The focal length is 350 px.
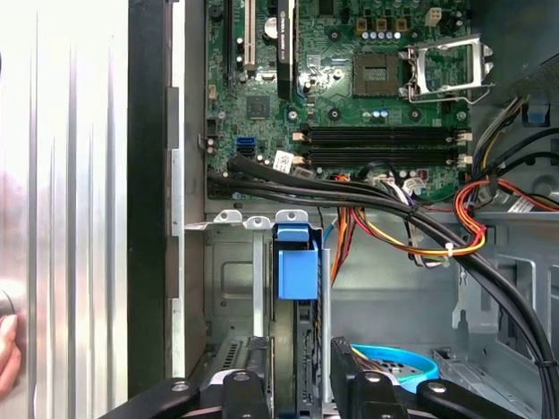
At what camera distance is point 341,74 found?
33.1 cm

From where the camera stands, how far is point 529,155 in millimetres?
334

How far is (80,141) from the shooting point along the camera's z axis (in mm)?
351

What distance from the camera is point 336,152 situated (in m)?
0.325

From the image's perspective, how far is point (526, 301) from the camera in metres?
0.222

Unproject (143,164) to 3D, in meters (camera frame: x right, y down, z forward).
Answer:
(-0.067, -0.022, 0.174)

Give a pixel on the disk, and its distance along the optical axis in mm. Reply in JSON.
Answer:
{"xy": [296, 320], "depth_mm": 194}

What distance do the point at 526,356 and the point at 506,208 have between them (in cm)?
12.2

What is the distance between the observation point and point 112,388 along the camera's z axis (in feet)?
1.136

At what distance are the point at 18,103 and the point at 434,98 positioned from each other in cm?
40.9

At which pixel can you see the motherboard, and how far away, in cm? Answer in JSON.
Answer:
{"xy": [351, 93], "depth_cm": 33.2}

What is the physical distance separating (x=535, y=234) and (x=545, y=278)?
0.101ft

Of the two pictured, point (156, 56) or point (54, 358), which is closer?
point (156, 56)

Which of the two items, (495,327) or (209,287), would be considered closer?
(495,327)

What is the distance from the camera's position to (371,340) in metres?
0.346

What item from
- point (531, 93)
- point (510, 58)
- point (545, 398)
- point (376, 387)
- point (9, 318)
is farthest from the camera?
point (9, 318)

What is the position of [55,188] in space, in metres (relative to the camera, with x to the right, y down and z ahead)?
(-0.224, -0.021, 0.351)

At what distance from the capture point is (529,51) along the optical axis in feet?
0.853

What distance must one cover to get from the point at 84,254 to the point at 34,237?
0.055 m
